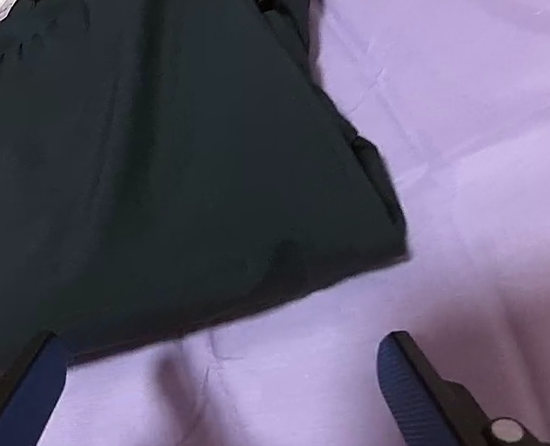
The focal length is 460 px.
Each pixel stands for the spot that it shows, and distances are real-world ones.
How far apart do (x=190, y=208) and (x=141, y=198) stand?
0.87 inches

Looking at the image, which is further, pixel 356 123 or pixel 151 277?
pixel 356 123

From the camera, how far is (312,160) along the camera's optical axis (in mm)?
142

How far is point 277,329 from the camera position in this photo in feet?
0.470

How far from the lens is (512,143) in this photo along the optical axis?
0.471ft

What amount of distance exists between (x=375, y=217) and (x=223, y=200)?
0.050 m

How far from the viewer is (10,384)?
8.2 cm

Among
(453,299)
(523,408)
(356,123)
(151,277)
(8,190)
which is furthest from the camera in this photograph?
(8,190)

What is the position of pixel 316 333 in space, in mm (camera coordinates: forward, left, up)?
(139, -13, -34)

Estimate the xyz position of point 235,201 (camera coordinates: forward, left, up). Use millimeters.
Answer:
(148, 13, 7)

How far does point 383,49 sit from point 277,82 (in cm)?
5.9

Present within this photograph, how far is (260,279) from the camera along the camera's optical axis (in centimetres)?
13.7

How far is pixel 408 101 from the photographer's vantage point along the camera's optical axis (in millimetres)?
167

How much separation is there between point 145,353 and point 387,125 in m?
0.123

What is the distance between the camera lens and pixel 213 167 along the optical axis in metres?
0.156

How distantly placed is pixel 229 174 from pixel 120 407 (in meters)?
0.092

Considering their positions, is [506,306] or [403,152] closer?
[506,306]

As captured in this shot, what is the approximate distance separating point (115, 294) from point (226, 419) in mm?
58

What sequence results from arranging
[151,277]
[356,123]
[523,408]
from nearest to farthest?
[523,408] → [151,277] → [356,123]

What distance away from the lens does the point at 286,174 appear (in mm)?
143

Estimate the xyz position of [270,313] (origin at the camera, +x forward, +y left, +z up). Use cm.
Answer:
(14.7, 0.1, -3.0)

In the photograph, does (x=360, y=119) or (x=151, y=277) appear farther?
(x=360, y=119)

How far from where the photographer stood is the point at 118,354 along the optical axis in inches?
6.21
